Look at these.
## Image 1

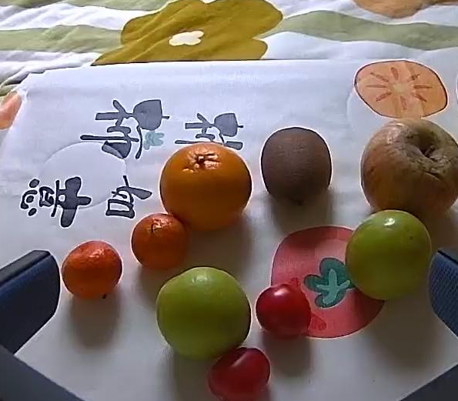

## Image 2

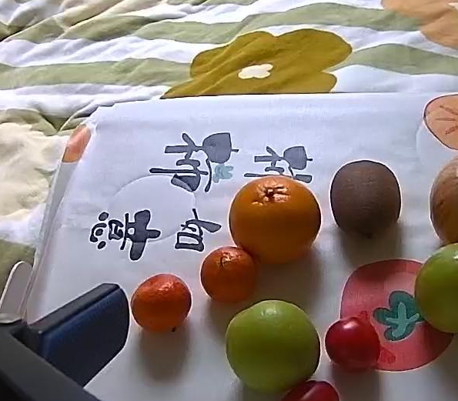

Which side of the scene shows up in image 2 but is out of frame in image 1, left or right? left
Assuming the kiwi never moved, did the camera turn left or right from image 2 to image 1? right
